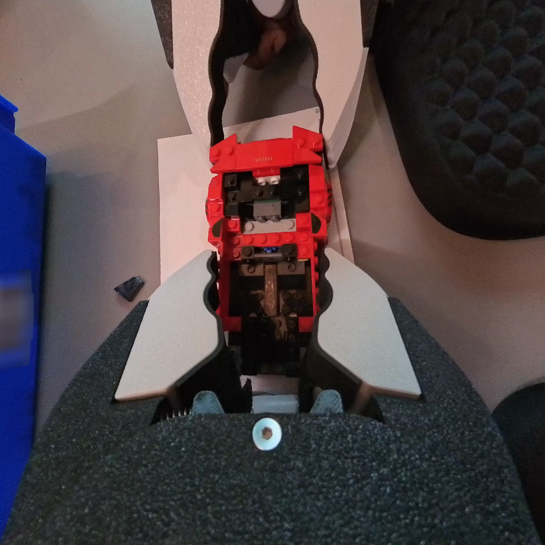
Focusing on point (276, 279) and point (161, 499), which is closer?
point (161, 499)

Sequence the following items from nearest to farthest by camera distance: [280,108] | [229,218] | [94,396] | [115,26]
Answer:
1. [94,396]
2. [229,218]
3. [280,108]
4. [115,26]

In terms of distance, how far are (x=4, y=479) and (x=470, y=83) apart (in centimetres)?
34.9

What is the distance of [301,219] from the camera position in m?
0.13

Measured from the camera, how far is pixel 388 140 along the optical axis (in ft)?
0.52

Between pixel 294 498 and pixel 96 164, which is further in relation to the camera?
pixel 96 164

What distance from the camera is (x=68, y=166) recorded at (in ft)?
0.64

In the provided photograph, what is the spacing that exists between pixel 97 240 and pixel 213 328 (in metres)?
0.16

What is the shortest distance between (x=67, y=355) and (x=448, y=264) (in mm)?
252

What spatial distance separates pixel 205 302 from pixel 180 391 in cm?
3.3

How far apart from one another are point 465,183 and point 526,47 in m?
0.09

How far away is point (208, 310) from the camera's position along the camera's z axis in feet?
0.28

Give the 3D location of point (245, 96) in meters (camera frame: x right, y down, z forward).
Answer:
(-0.022, -0.136, 0.181)

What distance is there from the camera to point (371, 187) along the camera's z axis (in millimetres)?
154

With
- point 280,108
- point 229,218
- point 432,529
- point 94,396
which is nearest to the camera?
point 432,529

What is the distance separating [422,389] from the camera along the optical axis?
2.47 inches

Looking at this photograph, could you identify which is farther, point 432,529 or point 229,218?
point 229,218

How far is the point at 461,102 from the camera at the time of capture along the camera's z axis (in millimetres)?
136

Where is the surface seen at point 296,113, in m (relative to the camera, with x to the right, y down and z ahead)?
(0.017, -0.115, 0.170)

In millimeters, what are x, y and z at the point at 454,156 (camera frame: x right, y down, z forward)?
(99, -65, 132)

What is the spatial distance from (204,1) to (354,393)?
0.17 m

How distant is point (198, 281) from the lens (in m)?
0.10

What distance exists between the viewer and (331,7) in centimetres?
10.5
